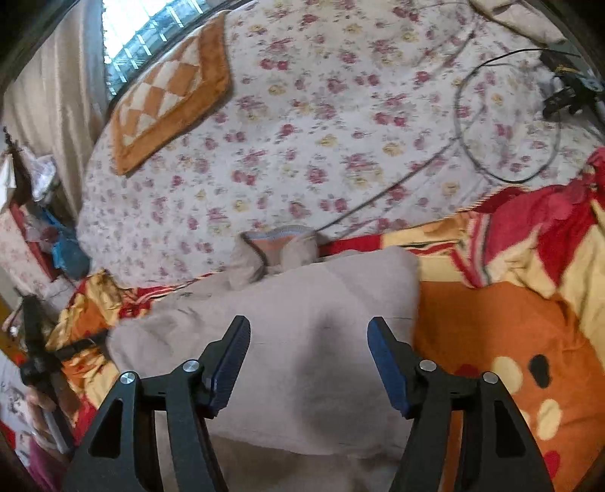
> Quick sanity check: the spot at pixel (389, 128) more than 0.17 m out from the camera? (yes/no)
yes
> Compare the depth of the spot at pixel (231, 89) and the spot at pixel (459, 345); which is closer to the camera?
the spot at pixel (459, 345)
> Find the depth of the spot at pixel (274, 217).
0.368 m
